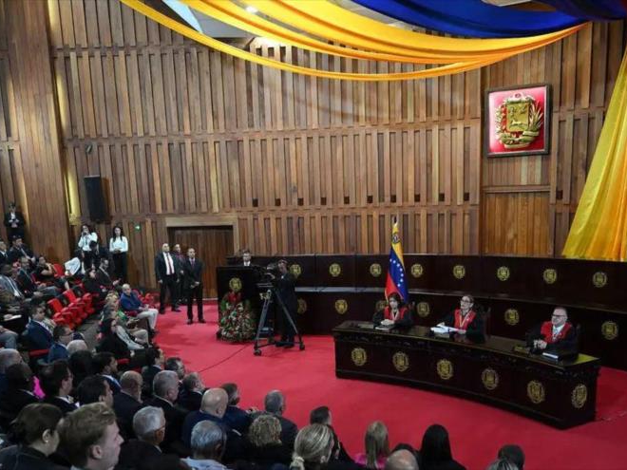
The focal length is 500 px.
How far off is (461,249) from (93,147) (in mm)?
8208

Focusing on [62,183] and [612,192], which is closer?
[612,192]

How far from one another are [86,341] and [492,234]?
764 cm

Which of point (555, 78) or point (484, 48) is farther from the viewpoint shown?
point (555, 78)

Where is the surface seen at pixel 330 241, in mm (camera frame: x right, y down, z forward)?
(349, 146, 10976)

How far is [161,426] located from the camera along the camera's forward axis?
2.50 metres

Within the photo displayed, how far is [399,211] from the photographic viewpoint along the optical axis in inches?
418

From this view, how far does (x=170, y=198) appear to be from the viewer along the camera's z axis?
1110cm

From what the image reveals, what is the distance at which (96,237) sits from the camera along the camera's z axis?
1035 centimetres

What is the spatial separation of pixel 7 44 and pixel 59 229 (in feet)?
13.4

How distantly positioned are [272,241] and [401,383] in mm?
5583

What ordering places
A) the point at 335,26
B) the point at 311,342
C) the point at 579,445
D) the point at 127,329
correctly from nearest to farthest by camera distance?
the point at 579,445 → the point at 335,26 → the point at 127,329 → the point at 311,342

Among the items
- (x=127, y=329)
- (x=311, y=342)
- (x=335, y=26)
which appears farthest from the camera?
(x=311, y=342)

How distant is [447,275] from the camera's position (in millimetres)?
7970

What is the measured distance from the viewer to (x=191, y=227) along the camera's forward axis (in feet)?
36.9

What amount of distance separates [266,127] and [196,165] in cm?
179

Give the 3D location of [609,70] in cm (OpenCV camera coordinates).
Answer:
(473, -264, 844)

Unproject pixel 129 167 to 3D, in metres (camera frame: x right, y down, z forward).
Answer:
(-4.14, -1.52, 10.96)

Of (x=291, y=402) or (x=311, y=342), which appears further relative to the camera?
(x=311, y=342)

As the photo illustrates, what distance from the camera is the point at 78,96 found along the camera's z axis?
10671mm

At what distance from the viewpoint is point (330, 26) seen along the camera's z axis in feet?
18.3

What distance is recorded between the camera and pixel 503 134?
31.4 feet

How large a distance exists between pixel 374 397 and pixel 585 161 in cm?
579
